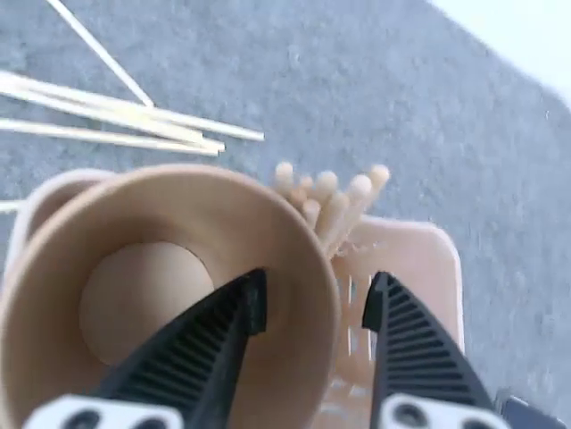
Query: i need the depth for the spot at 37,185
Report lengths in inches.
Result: About 9.5 in
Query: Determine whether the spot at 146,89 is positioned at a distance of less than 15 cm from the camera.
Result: No
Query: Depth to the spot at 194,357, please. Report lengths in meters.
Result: About 0.091 m
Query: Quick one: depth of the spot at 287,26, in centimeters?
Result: About 37.2 cm
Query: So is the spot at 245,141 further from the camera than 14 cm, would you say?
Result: Yes
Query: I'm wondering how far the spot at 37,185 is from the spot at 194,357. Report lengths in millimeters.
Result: About 206 mm
